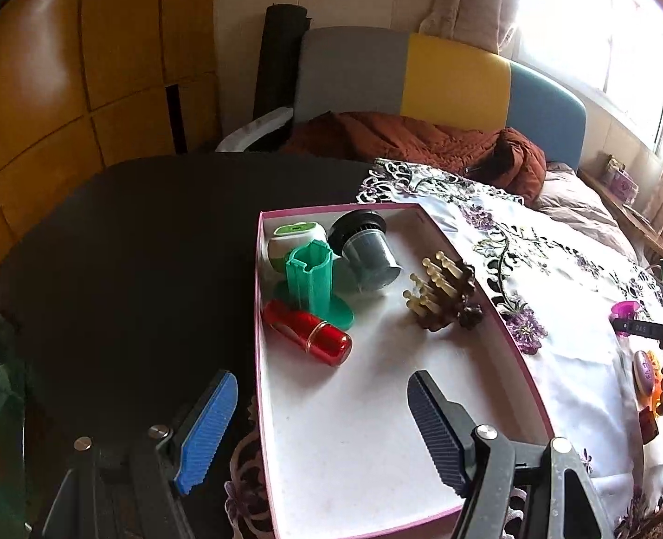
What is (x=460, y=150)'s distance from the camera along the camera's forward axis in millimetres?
682

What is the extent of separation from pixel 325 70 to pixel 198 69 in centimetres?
61.8

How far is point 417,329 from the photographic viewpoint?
0.755 feet

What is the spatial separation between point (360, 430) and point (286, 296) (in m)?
0.126

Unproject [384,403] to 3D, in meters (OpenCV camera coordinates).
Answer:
(0.038, 0.093, 0.182)

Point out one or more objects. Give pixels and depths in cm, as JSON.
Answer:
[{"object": "rust jacket", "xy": [421, 144], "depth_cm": 72.0}, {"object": "red metallic tube", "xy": [307, 332], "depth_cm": 19.8}, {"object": "dark table", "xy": [119, 250], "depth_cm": 29.8}, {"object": "green stand", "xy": [312, 283], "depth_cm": 20.5}, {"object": "pink-rimmed white box", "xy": [517, 360], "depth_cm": 18.0}, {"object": "brown hair clip", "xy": [444, 295], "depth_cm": 20.2}]

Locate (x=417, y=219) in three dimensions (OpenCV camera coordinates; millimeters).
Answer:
(104, -62, 331)

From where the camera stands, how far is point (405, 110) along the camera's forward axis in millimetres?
854

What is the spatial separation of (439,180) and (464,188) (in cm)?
5.3

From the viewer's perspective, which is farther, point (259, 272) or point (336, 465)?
point (259, 272)

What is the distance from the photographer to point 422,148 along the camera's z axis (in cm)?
70.4

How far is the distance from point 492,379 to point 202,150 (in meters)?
1.391

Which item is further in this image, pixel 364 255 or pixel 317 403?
pixel 364 255

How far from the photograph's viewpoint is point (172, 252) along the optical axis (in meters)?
0.296

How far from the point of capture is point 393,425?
17.0cm

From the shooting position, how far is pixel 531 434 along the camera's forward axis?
14.8cm

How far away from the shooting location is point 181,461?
2.20 inches
